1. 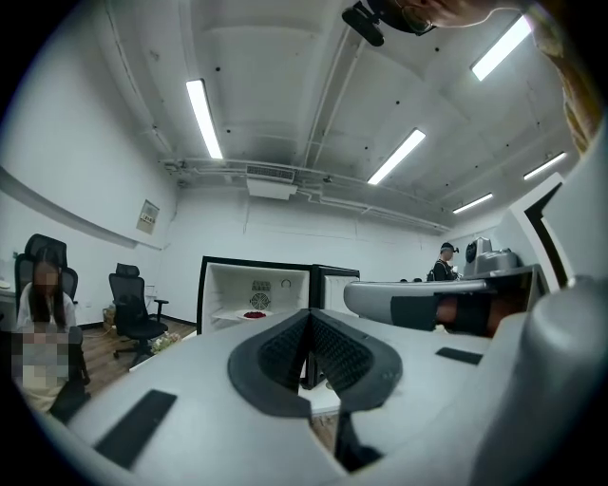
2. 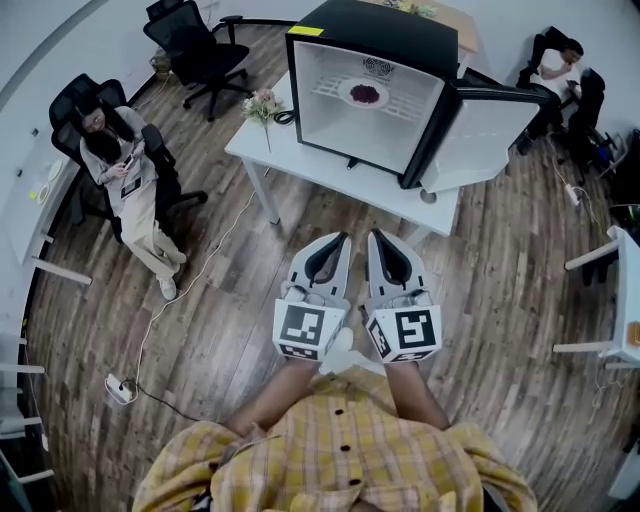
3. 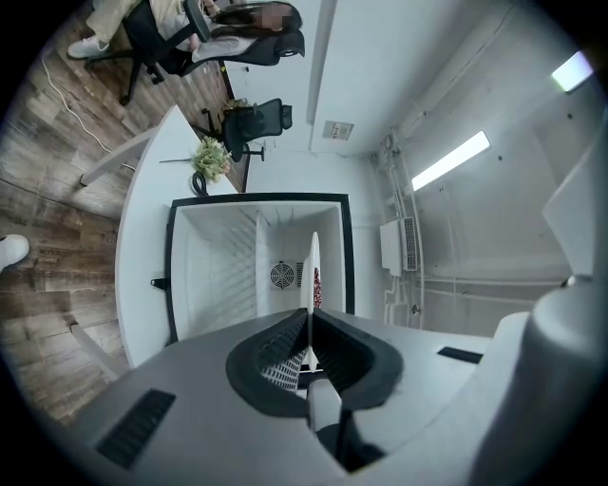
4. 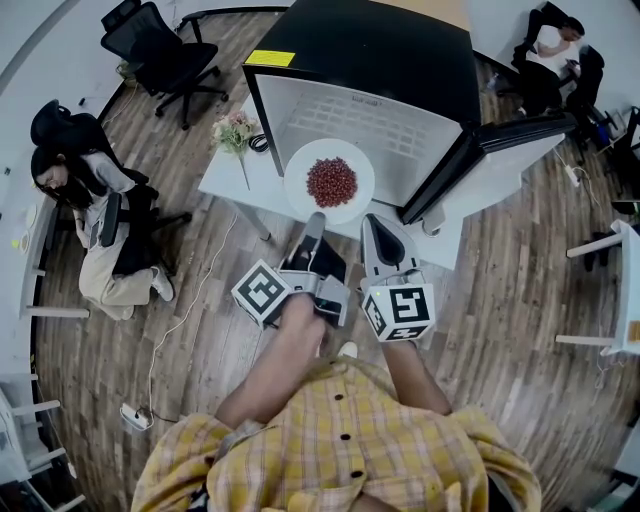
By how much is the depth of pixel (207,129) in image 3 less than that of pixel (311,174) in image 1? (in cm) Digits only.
170
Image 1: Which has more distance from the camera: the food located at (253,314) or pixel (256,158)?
pixel (256,158)
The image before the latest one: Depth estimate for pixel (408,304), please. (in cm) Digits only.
219
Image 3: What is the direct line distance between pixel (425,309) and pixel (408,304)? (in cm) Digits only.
40
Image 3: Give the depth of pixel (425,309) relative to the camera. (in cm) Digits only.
210
